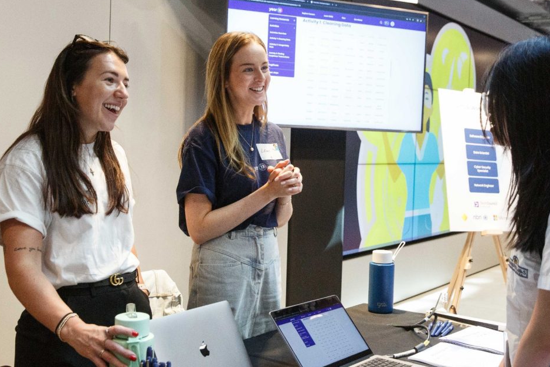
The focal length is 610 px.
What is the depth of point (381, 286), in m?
2.045
